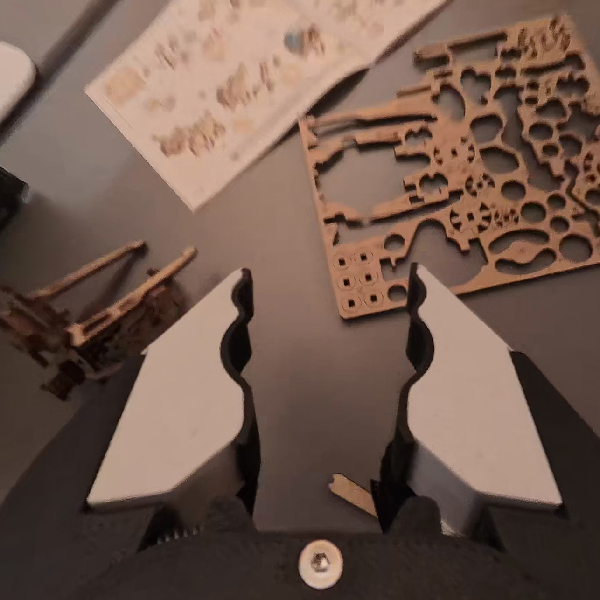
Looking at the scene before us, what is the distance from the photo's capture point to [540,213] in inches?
7.75

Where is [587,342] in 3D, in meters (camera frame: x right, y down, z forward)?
(0.143, 0.021, 0.174)

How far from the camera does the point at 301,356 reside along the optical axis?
0.20 m

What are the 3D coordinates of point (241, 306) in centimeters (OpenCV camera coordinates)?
(-1.7, 0.2, 11.5)

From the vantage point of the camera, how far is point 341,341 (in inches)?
7.84

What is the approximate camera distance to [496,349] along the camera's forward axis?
0.09m

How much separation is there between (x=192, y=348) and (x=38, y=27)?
0.36 metres

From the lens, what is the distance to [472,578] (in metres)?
0.05

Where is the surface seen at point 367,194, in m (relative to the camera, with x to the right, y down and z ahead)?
(0.041, -0.062, 0.221)

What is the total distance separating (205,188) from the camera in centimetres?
24.3

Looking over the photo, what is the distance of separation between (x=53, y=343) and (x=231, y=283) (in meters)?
0.09

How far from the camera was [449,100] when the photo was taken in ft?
0.75

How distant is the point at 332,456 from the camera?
184 millimetres

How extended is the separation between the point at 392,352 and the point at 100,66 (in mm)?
296

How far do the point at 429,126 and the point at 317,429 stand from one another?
187 millimetres

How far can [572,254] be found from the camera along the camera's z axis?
0.19 meters

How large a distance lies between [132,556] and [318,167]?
8.53 inches
